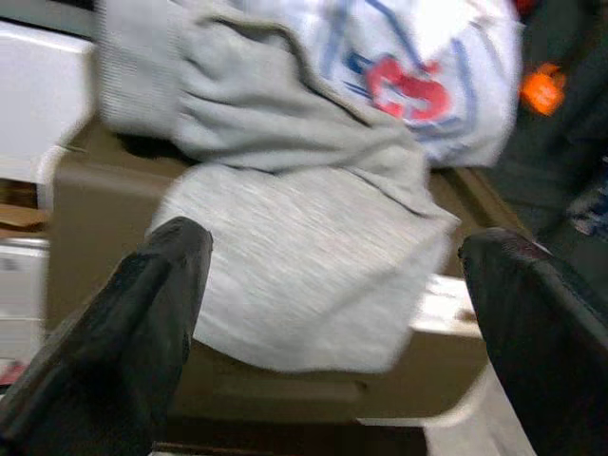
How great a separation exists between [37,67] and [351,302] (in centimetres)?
33.1

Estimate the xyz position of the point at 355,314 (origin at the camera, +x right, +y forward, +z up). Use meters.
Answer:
(0.035, 0.259, -0.061)

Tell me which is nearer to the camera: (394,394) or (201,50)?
(201,50)

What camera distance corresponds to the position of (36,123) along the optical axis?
0.360 meters

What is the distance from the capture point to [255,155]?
0.886 ft

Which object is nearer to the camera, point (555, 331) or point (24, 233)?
point (555, 331)

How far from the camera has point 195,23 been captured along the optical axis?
0.232 metres

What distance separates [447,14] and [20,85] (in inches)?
15.08

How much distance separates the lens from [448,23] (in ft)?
1.111

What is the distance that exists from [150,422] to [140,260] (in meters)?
0.029

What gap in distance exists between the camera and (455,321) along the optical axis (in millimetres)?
332

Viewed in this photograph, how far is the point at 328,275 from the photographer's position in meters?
0.247

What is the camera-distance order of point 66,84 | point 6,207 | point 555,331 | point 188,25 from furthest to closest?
point 6,207 > point 66,84 > point 188,25 > point 555,331

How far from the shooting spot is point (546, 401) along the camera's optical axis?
0.225 ft

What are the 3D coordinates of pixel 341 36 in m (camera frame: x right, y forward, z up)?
(0.032, 0.330, 0.162)

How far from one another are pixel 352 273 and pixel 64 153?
199 mm

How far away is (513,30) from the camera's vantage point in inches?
15.66
